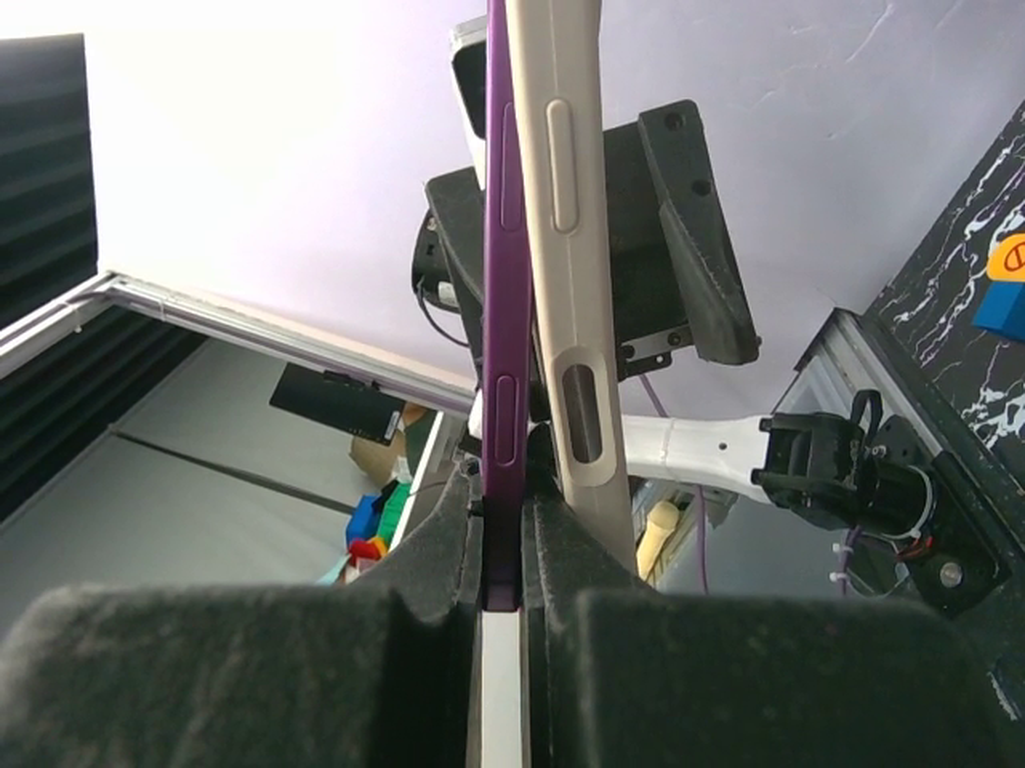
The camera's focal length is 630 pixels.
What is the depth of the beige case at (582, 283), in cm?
9.8
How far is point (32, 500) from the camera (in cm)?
297.3
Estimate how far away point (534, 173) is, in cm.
9.5
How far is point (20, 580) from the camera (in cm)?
271.6
